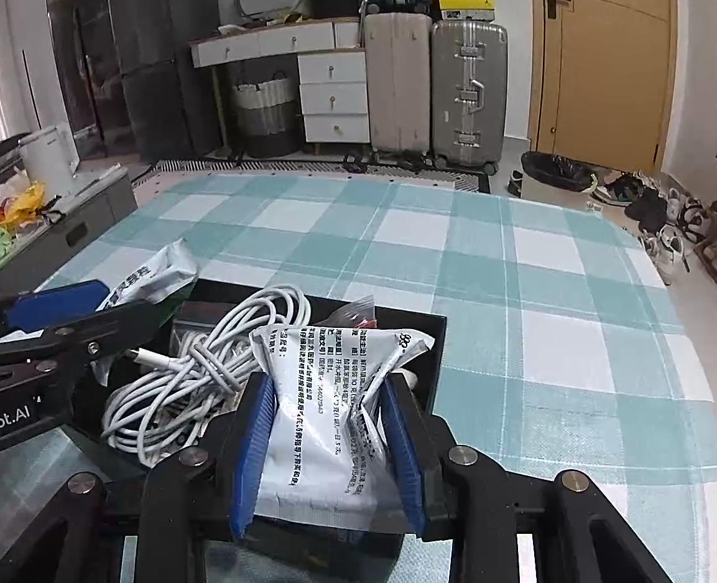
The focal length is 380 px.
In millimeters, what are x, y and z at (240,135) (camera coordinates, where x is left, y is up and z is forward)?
(676, 912, 2023)

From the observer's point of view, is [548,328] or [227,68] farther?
[227,68]

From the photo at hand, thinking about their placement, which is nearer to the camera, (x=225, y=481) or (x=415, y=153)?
(x=225, y=481)

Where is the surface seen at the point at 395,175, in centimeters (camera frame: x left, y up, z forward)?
(-17.3, 52.8, 169.4)

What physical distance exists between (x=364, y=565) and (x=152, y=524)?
0.103m

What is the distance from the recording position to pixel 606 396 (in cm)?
22.3

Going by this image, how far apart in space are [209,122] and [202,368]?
7.593ft

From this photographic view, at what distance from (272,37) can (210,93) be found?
641 mm

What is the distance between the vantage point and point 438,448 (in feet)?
0.265

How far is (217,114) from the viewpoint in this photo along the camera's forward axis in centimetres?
204.4

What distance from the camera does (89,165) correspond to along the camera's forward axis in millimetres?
2274

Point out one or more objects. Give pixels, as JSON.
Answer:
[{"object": "clear zip bag", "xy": [359, 312]}]

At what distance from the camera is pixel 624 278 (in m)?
0.329

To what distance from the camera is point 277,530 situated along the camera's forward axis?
115 millimetres

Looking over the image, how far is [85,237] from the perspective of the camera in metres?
0.831

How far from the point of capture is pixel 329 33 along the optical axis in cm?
150.0

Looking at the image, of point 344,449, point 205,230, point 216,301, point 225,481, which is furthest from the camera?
point 205,230

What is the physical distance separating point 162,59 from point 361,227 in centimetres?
211.8
